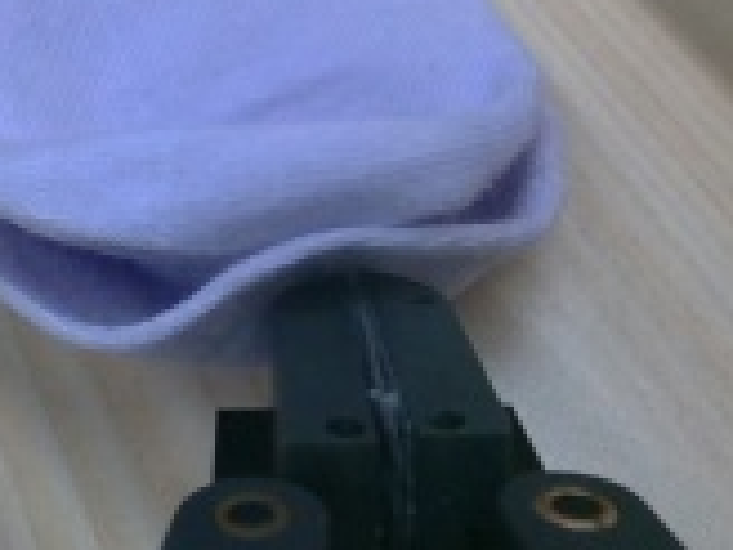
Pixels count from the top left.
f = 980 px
1. For this image, determine the depth of point (x=24, y=386). Round it.
Estimated at 11 cm.
2. Does point (x=471, y=15) appear closer to the camera than point (x=332, y=471) in this picture? (yes/no)
No
3. Looking at this photo, what's the depth of point (x=623, y=234)? Round it.
Maybe 12 cm.
4. How much distance lies between point (x=650, y=118) and point (x=332, y=471), point to point? Round it.
8 cm
5. Range to point (x=650, y=118)? Round it.
The camera is 13 cm from point (x=650, y=118).
6. Depth reading at point (x=373, y=230)? Round it.
Around 9 cm.
